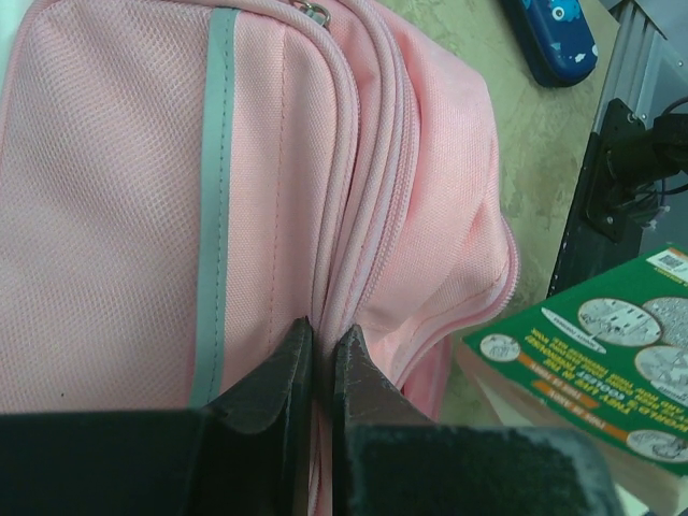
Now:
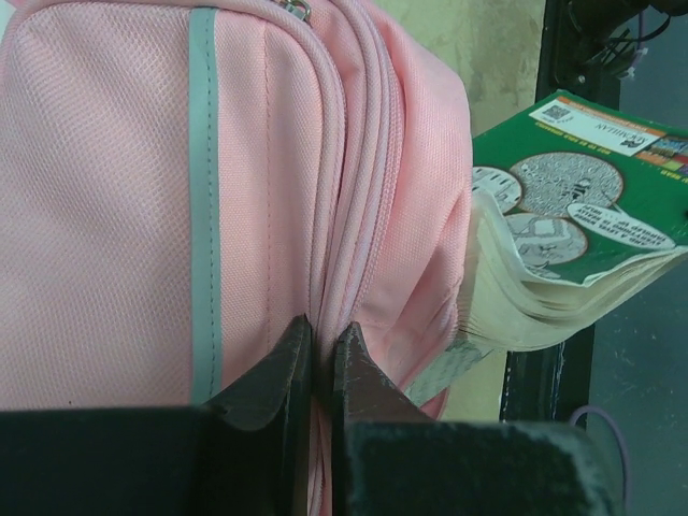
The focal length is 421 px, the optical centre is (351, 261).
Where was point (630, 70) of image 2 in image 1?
[652, 222]
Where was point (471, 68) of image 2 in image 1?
[514, 186]
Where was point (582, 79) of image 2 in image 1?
[610, 220]
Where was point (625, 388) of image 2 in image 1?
out of view
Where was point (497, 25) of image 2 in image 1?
[542, 154]
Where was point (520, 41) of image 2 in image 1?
[560, 173]
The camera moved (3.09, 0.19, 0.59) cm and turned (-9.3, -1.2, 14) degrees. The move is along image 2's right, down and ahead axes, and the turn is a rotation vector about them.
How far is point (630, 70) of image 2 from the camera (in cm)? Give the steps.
In image 1: (652, 222)
Lens distortion: small
Corrected for the turn = (652, 222) rotated by (9.3, 1.2, -14) degrees = (651, 73)
Parallax in x = 651 - 630 = 21 px
Pixels from centre = 651 - 351 = 300 px
Depth = (focal length × move right - pixels from centre × move ahead) / parallax = (421 × 3.09 - 300 × 0.59) / 21 = (1300.89 - 177) / 21 = 1123.89 / 21 = 53.5 cm
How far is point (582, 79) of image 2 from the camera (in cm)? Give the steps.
In image 1: (610, 220)
Lens distortion: small
Corrected for the turn = (610, 220) rotated by (9.3, 1.2, -14) degrees = (606, 82)
Parallax in x = 606 - 582 = 24 px
Pixels from centre = 606 - 351 = 255 px
Depth = (focal length × move right - pixels from centre × move ahead) / parallax = (421 × 3.09 - 255 × 0.59) / 24 = (1300.89 - 150.45) / 24 = 1150.44 / 24 = 47.9 cm
